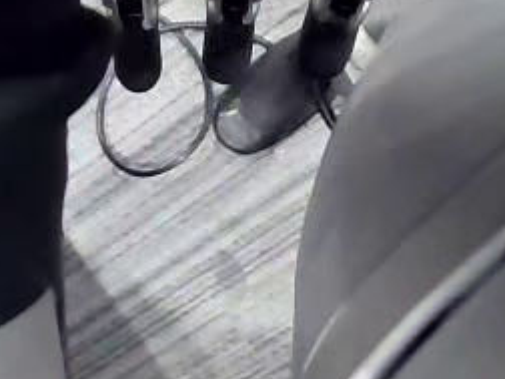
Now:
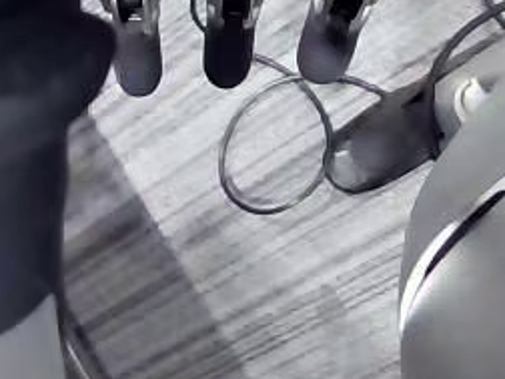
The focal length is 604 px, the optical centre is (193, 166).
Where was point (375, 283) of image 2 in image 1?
[272, 245]
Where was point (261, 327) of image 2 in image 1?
[160, 300]
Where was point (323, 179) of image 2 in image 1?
[213, 139]
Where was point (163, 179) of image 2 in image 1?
hidden
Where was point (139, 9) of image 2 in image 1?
on the gripper
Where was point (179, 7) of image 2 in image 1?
out of view
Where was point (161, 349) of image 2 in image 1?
hidden
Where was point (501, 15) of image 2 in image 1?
out of view
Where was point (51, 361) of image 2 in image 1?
on the gripper
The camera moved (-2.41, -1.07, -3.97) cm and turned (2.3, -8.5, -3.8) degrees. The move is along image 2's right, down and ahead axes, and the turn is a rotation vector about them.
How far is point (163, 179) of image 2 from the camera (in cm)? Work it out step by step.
In image 1: hidden, so can't triangulate
Estimated depth ≈ 58.8 cm
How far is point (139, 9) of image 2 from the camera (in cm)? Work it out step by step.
In image 1: it moves with the camera, so can't triangulate
Estimated depth ≈ 17.5 cm
